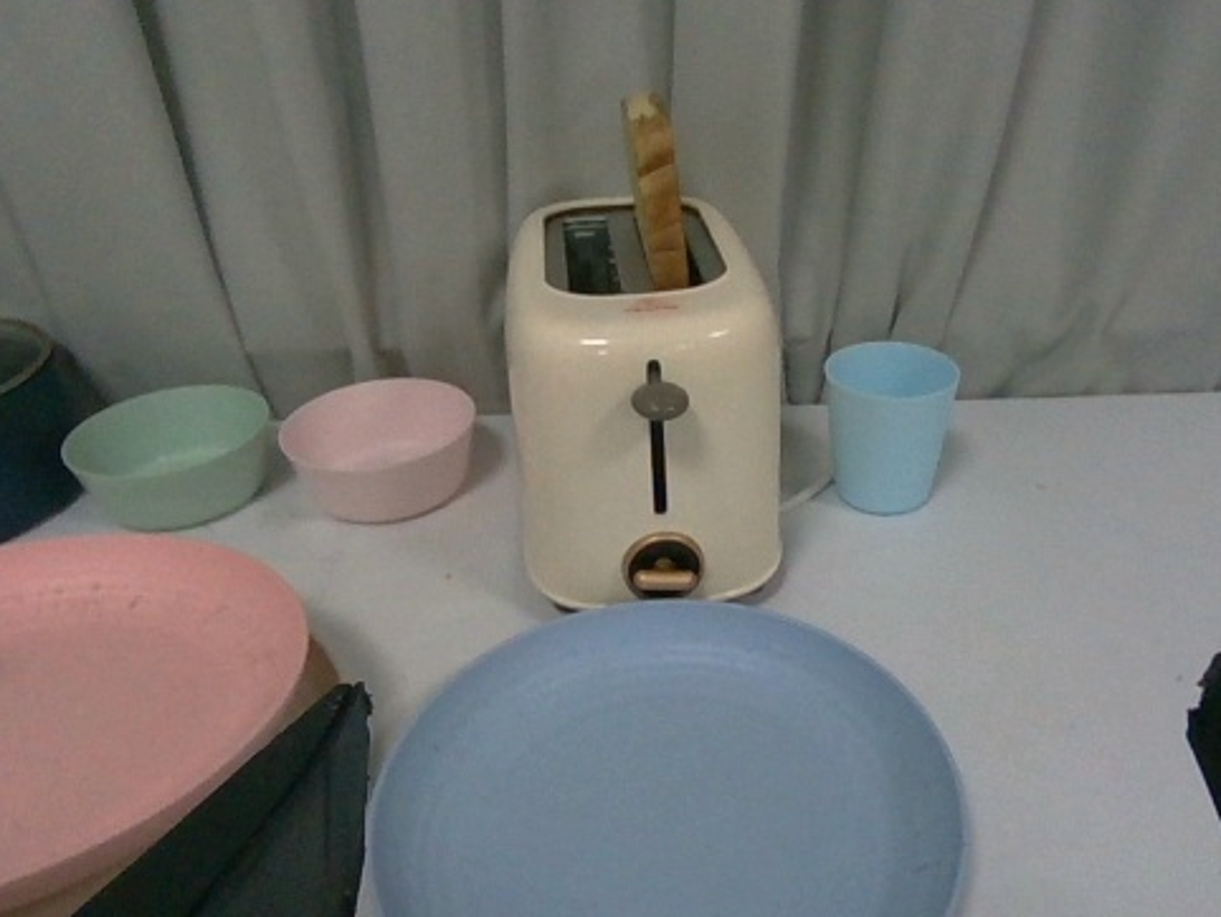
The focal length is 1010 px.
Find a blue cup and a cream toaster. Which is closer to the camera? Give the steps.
Blue cup: at (890, 424), depth ~ 56.4 cm
Cream toaster: at (642, 439), depth ~ 45.2 cm
Depths: 45.2 < 56.4
Closer to the camera: cream toaster
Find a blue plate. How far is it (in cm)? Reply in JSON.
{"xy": [664, 832], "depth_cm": 39.7}
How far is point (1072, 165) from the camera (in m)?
0.622
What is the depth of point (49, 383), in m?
0.613
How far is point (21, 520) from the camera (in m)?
0.597
